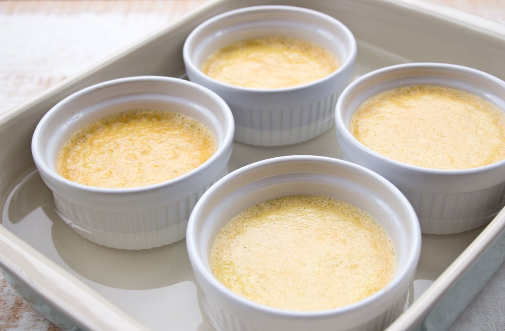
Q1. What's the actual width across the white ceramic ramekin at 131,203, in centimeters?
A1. 9.0 cm

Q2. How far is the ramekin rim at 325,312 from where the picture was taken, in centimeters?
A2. 32.9 cm

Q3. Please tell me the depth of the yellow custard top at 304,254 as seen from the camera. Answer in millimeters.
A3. 375 mm

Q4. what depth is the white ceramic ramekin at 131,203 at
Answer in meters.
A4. 0.392 m

